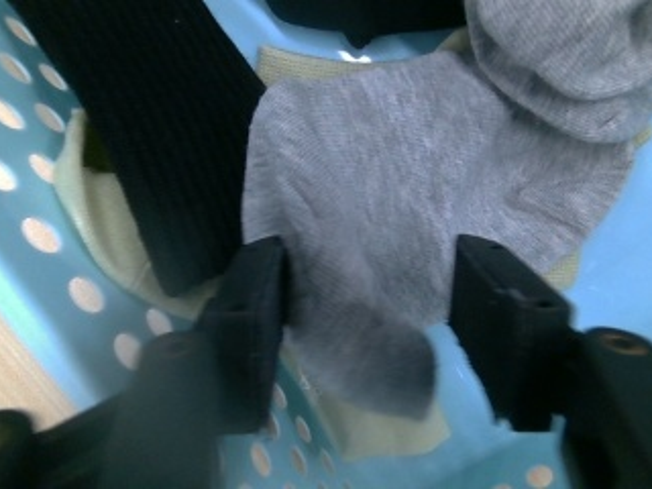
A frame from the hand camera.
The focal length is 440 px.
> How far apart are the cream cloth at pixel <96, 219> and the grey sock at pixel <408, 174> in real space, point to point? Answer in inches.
Estimated: 3 in.
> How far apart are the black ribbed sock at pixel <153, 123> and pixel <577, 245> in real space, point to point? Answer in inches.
Estimated: 5 in.
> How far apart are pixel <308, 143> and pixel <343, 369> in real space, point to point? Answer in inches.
Estimated: 2 in.
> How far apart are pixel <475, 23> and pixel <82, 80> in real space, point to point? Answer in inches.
Estimated: 4 in.
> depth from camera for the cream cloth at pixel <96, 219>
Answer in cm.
Depth: 10 cm.
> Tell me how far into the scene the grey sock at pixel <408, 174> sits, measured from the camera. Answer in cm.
It's about 10 cm away.
